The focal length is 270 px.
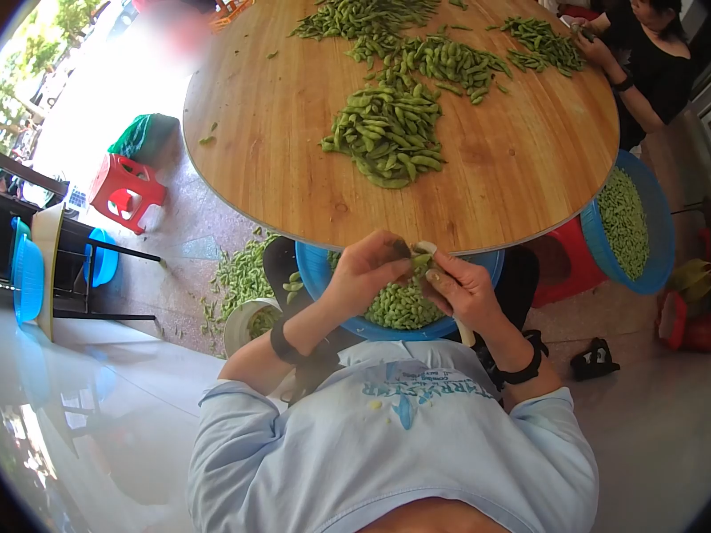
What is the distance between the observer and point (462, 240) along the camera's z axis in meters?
0.367

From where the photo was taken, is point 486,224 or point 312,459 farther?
point 486,224

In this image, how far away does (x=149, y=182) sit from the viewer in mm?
1272

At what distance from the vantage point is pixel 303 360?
66.8cm

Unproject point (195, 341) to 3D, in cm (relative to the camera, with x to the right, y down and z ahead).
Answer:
(-84.6, 40.0, 122.8)

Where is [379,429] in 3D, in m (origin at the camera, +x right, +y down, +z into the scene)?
(0.021, 0.153, 0.223)

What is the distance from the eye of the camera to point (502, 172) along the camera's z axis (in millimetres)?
367

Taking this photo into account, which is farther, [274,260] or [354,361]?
[274,260]

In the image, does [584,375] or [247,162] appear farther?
[584,375]

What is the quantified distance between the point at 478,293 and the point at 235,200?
15.78 inches

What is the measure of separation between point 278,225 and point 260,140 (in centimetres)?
17.7

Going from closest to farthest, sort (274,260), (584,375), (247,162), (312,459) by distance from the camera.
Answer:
1. (312,459)
2. (247,162)
3. (274,260)
4. (584,375)

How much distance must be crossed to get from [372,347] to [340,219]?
0.214m

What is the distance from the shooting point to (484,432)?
206mm

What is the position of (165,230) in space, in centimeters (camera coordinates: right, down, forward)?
(-115.0, -20.6, 135.2)

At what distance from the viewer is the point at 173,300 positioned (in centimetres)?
126.7

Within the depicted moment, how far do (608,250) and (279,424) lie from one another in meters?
0.731

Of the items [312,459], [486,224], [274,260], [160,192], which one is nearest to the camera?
[312,459]

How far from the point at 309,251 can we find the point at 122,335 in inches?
66.81

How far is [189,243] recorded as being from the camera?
129.2 cm

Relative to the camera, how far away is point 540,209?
352 millimetres

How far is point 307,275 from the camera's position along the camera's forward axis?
53.2 centimetres

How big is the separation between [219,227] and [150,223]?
611 millimetres
